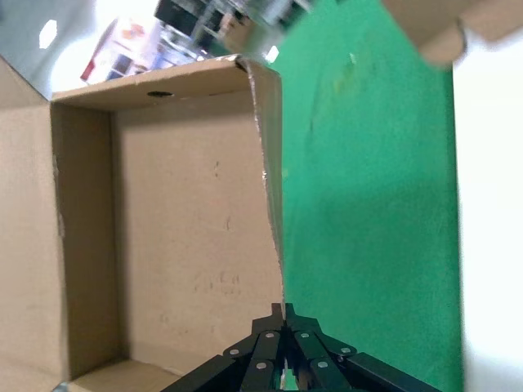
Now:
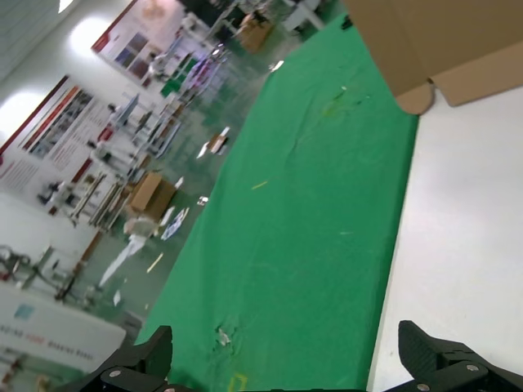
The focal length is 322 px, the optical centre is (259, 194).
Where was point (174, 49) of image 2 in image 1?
[159, 62]
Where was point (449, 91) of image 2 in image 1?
[485, 28]
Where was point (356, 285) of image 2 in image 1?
[424, 257]
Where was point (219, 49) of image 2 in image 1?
[202, 56]
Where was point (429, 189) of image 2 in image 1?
[484, 137]
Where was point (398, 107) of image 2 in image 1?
[422, 61]
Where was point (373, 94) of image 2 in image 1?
[389, 55]
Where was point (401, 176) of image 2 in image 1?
[447, 131]
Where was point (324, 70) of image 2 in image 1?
[325, 45]
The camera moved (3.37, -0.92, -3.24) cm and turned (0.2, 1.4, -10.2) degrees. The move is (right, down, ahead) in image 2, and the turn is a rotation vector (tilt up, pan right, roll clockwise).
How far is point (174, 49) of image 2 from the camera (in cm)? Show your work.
Same point in image 1: (159, 62)
Lens distortion: small
Corrected for the turn = (159, 62) rotated by (-0.2, -1.4, 10.2) degrees = (176, 46)
Disparity in y = 46 - 49 = -3 px, too small to triangulate
Depth by eye ≈ 614.0 cm
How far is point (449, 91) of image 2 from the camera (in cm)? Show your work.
Same point in image 1: (485, 28)
Lens distortion: small
Corrected for the turn = (485, 28) rotated by (-0.2, -1.4, 10.2) degrees = (498, 73)
Disparity in x = 498 - 449 = 49 px
Pixels from centre = 498 - 259 = 239 px
Depth = (focal length · move right - pixels from centre · move ahead) / disparity = (322 · 3.37 - 239 · (-3.24)) / 49 = (1085.14 - (-774.36)) / 49 = 1859.5 / 49 = 37.9 cm
